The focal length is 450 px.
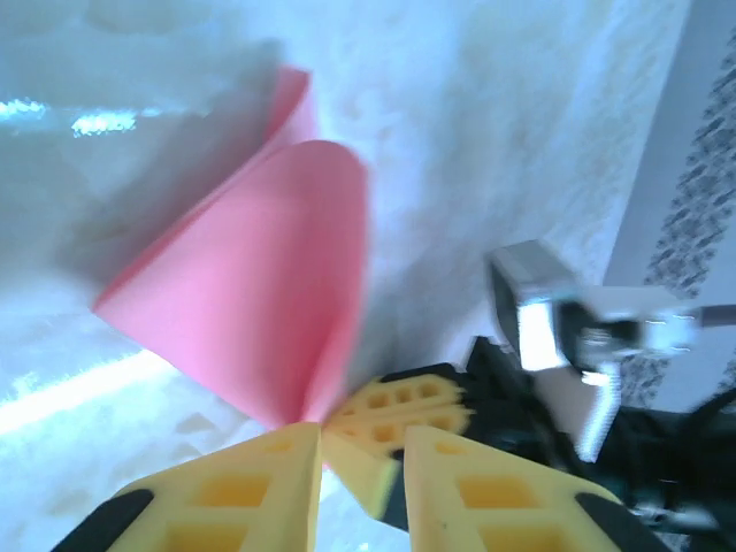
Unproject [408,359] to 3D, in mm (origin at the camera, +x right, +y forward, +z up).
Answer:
(26, 247, -43)

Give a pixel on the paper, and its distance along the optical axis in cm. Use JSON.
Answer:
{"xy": [253, 288], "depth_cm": 13.6}

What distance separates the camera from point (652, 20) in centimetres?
39.4

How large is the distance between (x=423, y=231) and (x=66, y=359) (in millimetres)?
153

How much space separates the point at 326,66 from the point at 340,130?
21 millimetres

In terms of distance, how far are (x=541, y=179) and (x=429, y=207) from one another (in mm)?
141

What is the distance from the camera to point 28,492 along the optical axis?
4.40 inches

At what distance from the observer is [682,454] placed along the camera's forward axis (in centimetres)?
18.1

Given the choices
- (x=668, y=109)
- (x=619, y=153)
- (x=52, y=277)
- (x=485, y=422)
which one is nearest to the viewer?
(x=52, y=277)

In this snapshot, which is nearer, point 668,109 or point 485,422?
point 485,422

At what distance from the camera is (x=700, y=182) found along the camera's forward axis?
60.3 centimetres

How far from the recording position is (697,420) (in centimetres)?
18.6

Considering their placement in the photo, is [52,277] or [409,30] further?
[409,30]

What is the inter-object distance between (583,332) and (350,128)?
10.3 centimetres

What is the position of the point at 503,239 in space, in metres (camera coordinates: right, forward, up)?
(0.093, 0.295, 0.026)

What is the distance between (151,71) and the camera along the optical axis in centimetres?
10.2

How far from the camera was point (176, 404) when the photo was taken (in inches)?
5.42

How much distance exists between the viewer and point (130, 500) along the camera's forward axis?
61 millimetres
